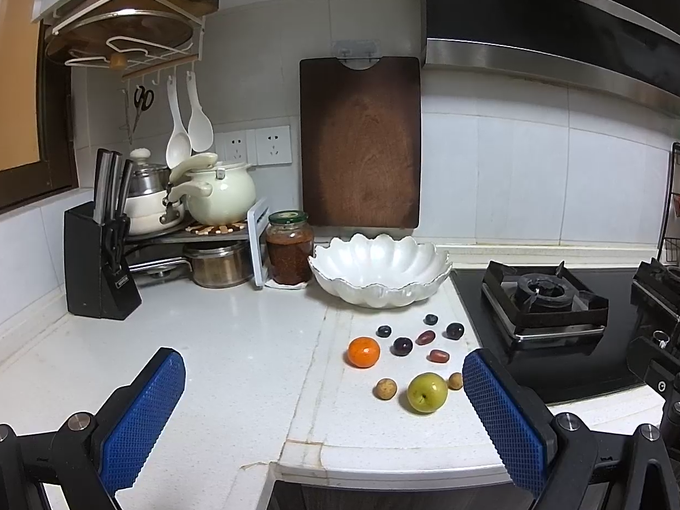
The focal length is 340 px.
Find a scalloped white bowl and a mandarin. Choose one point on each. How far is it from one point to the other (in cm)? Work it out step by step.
Scalloped white bowl: at (381, 266), depth ≈ 75.7 cm
Mandarin: at (363, 352), depth ≈ 44.1 cm
Gap in the image plane ≈ 13.0 cm
Depth gap = 75.7 − 44.1 = 31.6 cm
Straight-line distance = √(gap in the image plane² + depth gap²) = √(13.0² + 31.6²) = 34.2 cm
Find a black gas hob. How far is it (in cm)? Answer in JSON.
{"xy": [547, 321], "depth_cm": 44.5}
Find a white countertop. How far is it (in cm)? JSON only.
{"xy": [218, 364], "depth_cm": 46.1}
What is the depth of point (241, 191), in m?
0.69
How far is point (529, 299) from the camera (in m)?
0.46
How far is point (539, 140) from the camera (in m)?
0.66
